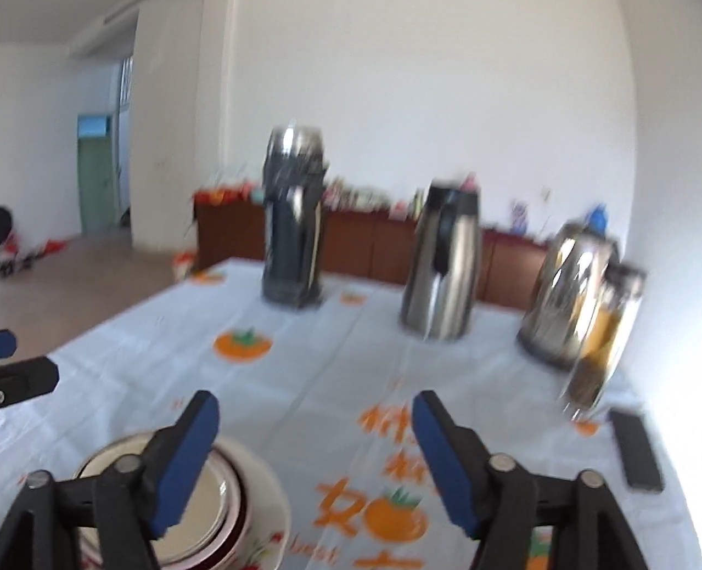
The surface at (40, 346) has a depth from the camera of 5.1 ft.
Seen from the camera, the surface at (404, 182) lies at a depth of 8.2 ft.
The vector from the surface at (312, 176) to the surface at (575, 340) has a length of 1.8 ft.
From the viewpoint of this photo, the surface at (217, 66) is 8.5 ft away.
Comparing the surface at (575, 340) and the surface at (594, 215), the smaller distance from the camera belongs to the surface at (575, 340).
